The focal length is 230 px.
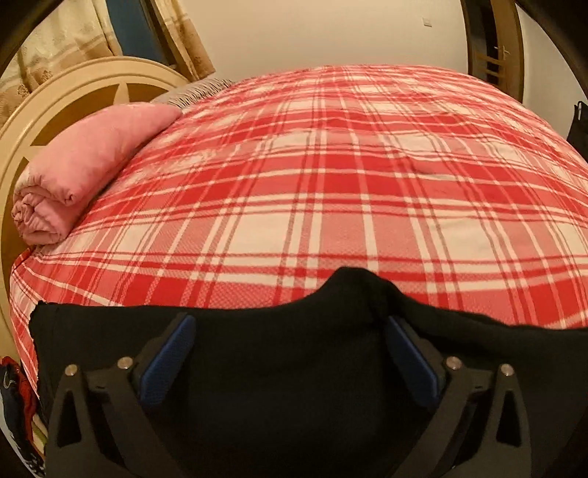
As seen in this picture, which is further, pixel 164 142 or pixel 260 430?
pixel 164 142

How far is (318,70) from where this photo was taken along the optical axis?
2.624ft

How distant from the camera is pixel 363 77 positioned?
55.2 cm

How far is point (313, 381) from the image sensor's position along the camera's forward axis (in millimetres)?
94

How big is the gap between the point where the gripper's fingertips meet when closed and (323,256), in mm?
44

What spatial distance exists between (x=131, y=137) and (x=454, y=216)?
676mm

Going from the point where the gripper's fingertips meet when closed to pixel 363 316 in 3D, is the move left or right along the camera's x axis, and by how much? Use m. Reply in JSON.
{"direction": "right", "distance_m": 0.039}

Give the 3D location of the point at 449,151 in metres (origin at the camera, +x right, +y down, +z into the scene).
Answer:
(0.207, -0.126, 0.211)

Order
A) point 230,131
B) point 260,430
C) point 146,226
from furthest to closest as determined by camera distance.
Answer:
point 230,131 > point 146,226 > point 260,430

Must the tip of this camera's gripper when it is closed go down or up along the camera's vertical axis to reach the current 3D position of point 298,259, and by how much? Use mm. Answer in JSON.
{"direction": "up", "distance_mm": 29}

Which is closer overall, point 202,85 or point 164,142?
point 164,142

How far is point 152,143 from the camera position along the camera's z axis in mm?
491

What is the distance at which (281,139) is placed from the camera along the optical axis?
287 millimetres

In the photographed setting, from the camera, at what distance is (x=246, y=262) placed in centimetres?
16.0

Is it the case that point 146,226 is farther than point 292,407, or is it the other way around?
point 146,226

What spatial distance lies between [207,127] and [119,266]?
0.381m

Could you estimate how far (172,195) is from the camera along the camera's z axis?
0.855 ft

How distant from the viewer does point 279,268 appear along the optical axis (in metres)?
0.150

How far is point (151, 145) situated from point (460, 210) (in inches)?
26.15

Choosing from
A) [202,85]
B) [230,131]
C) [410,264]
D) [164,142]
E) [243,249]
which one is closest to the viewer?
[410,264]

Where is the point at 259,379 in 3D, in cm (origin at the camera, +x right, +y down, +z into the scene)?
(-1.4, 6.4, 9.8)

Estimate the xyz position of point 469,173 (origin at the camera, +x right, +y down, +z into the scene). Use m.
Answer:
(0.204, -0.087, 0.179)

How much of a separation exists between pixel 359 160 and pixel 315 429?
237 millimetres

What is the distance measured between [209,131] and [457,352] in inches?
20.33

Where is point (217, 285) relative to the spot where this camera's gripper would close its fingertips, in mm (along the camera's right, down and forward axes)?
(-49, -10, 22)

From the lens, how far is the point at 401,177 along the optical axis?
19.4 cm

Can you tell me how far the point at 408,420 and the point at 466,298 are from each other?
85mm
